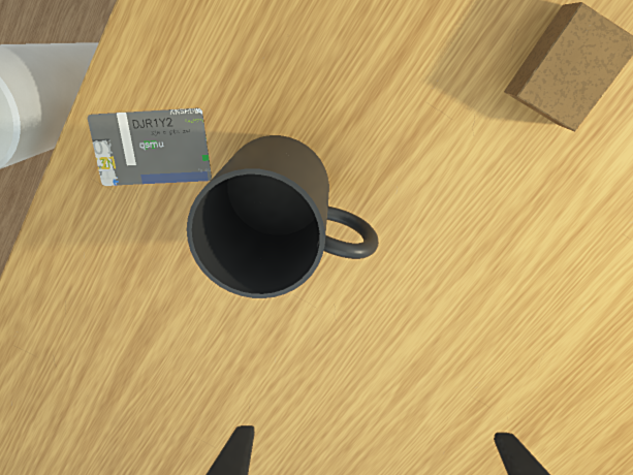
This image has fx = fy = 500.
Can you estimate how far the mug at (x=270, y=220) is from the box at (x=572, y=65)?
I get 9.0 inches.
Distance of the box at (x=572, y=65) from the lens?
About 12.3 inches.
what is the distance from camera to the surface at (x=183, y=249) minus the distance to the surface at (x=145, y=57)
The gap is 2.1 inches.
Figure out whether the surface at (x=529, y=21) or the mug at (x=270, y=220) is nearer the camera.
The surface at (x=529, y=21) is closest.
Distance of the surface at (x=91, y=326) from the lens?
17.1 inches, roughly.
